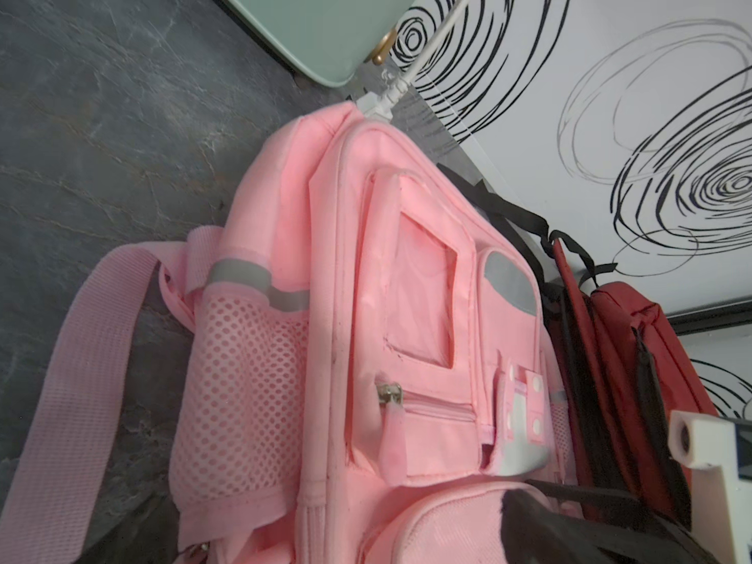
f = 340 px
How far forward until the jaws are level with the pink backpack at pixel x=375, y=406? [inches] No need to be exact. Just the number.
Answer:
2
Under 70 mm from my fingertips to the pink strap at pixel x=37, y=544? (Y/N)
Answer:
N
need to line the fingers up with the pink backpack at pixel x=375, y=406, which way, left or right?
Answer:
right
